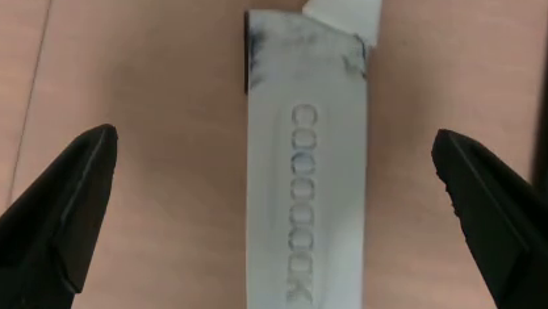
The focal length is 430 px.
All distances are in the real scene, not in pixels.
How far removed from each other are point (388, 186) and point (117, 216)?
0.357ft

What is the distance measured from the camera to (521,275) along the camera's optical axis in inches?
3.86

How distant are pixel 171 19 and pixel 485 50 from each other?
0.436ft

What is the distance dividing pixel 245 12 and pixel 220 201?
8.0 centimetres

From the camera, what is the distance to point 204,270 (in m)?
0.167

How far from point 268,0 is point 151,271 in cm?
12.1

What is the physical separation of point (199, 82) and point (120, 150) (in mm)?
42

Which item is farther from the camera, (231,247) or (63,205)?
(231,247)

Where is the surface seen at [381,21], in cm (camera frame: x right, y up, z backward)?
(4.5, 5.6, -18.4)

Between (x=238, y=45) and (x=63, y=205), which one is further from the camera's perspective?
(x=238, y=45)

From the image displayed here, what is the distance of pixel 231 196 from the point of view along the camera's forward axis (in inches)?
6.74

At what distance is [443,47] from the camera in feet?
0.609

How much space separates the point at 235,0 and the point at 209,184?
7.8cm

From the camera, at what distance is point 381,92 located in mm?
181

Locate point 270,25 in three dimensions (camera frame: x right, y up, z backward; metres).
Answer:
(-0.002, 0.049, -0.164)

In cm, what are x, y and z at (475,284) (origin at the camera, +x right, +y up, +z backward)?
(7.9, -5.2, -17.6)

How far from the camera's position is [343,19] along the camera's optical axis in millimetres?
165

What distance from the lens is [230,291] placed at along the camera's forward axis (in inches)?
6.58

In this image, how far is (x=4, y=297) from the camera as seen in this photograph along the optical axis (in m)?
0.069

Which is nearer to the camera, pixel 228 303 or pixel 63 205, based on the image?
pixel 63 205

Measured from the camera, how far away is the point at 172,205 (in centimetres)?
16.9
